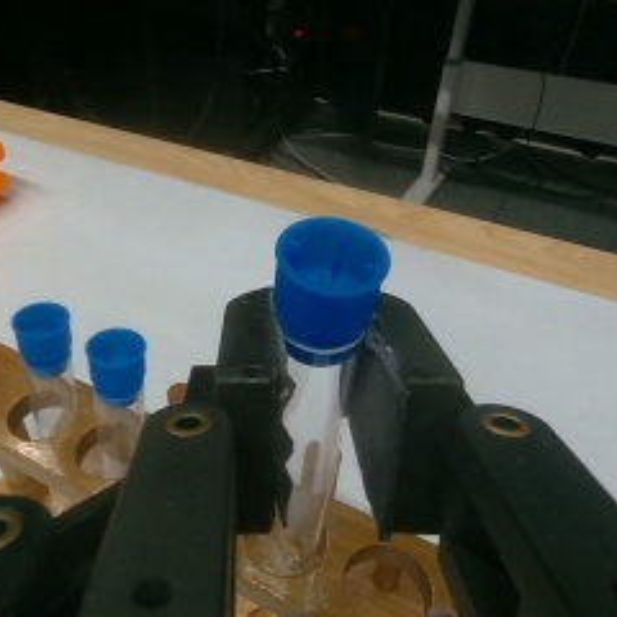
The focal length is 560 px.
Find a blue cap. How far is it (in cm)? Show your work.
Location: (42, 320)
Edge pixels: (38, 303), (47, 377)
Apparent size = √((47 - 38)² + (377 - 303)²) = 75 px
Real size ≈ 2.2 cm
Distance = focal length × real size / apparent size = 560 × 2.2 / 75 = 16.4 cm
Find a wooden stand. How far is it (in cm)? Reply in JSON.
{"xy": [374, 579], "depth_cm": 14.9}
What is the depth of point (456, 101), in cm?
162.4
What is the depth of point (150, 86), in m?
1.583
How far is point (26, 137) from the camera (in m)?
0.606
